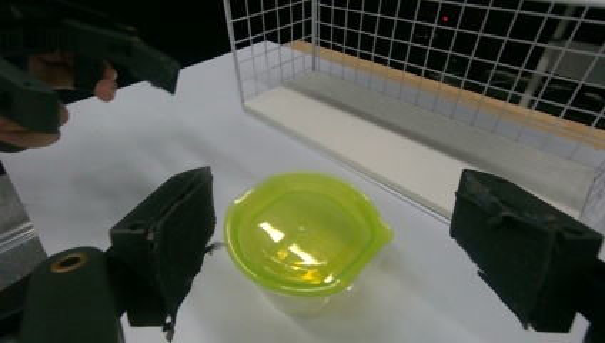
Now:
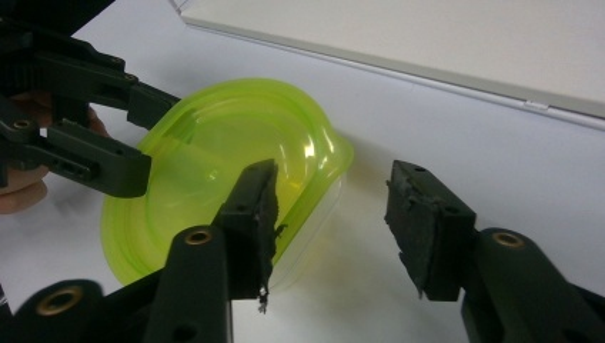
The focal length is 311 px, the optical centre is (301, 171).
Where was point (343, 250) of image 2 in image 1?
[357, 299]
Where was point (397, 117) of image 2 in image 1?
[397, 222]
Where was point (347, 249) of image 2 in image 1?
[360, 299]
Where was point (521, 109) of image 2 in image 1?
hidden
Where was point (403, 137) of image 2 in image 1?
[400, 236]
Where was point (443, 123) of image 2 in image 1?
[426, 233]
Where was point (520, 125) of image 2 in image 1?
hidden
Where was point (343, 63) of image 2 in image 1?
[364, 177]
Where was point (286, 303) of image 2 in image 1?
[315, 327]
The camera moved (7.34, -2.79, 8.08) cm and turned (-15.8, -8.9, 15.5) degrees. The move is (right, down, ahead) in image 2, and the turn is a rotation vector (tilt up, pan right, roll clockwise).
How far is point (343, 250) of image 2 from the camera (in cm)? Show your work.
Same point in image 1: (357, 299)
Lens distortion: small
Corrected for the turn = (357, 299) rotated by (15.8, 8.9, -15.5) degrees = (424, 186)
Disparity in x = 424 - 343 = 81 px
Pixels from centre = 424 - 301 = 123 px
Depth = (focal length × move right - pixels from centre × move ahead) / disparity = (311 × 7.34 - 123 × 8.08) / 81 = (2282.74 - 993.84) / 81 = 1288.9 / 81 = 15.9 cm
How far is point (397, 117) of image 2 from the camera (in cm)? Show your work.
Same point in image 1: (397, 222)
Lens distortion: small
Corrected for the turn = (397, 222) rotated by (15.8, 8.9, -15.5) degrees = (452, 101)
Disparity in x = 452 - 397 = 55 px
Pixels from centre = 452 - 301 = 151 px
Depth = (focal length × move right - pixels from centre × move ahead) / disparity = (311 × 7.34 - 151 × 8.08) / 55 = (2282.74 - 1220.08) / 55 = 1062.66 / 55 = 19.3 cm
